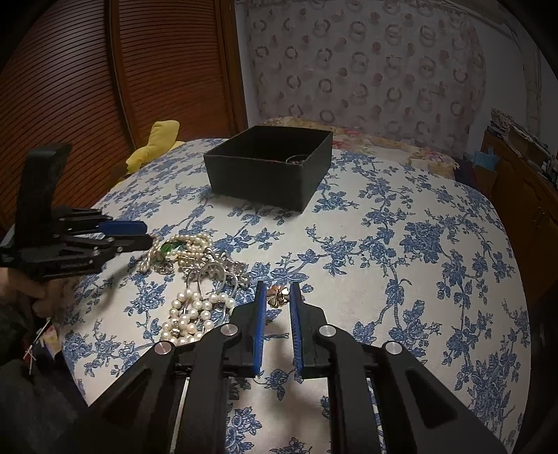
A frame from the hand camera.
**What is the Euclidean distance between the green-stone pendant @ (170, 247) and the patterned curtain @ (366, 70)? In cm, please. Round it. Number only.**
207

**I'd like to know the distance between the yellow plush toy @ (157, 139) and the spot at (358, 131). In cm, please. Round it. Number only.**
183

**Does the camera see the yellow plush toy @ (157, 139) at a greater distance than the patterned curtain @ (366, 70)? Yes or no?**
no

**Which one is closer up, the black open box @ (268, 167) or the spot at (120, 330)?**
spot at (120, 330)

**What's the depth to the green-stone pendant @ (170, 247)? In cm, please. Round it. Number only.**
21

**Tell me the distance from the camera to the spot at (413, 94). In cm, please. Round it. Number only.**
130

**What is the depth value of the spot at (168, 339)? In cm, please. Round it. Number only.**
12

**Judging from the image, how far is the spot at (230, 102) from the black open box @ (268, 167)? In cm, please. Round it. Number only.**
131

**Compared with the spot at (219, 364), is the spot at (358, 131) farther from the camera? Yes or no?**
yes

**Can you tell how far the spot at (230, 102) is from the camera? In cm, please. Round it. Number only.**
119

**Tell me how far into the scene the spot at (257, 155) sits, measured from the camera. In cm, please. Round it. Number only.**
34

